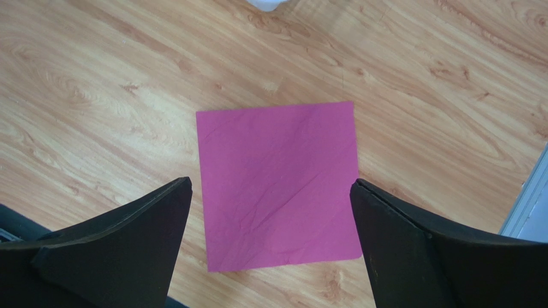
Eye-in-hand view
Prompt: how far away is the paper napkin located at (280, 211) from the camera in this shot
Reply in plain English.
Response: Maybe 349 millimeters.

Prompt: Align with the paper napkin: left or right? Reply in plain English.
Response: My answer: right.

